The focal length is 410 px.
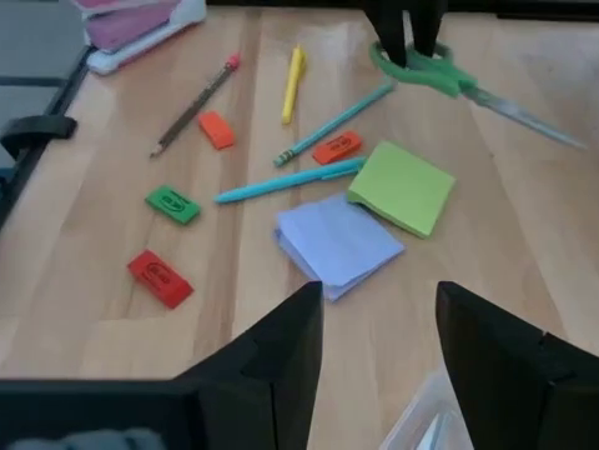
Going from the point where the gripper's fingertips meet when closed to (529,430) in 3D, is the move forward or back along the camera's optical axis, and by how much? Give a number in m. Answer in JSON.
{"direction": "back", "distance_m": 0.048}

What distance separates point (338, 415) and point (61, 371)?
0.568 ft

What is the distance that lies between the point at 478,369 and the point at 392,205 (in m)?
0.257

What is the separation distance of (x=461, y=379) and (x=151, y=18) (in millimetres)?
509

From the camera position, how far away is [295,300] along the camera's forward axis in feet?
0.300

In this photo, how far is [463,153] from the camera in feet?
1.244

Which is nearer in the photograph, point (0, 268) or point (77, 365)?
point (77, 365)

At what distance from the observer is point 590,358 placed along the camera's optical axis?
0.060 metres

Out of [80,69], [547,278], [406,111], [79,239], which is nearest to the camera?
[547,278]

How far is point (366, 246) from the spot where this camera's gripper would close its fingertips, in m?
0.200

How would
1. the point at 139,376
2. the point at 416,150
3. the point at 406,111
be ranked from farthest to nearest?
the point at 406,111
the point at 416,150
the point at 139,376

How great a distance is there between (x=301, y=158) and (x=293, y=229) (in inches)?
3.81

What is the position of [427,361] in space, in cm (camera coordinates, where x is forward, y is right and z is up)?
(25.8, 8.4, -9.0)

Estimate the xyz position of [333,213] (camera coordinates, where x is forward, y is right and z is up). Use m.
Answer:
(0.326, 0.028, 0.010)

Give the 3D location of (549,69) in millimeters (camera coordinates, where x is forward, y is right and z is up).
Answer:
(469, 309, 193)

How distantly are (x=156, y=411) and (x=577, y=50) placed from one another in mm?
643

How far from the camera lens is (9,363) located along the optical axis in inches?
10.55

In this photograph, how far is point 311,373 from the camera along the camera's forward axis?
0.086 meters

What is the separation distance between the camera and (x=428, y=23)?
309 mm

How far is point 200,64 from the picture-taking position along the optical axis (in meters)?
0.472

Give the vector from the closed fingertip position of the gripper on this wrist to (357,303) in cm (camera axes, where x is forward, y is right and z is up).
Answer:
(17.8, 2.0, -3.7)

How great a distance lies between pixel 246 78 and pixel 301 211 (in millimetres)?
212

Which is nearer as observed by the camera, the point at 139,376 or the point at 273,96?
the point at 139,376

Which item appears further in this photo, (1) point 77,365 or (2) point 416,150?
(2) point 416,150

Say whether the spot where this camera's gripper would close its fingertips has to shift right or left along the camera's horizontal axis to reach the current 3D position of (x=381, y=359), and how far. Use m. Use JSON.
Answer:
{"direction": "right", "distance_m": 0.032}

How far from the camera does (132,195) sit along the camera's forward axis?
352 mm

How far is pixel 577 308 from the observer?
0.277m
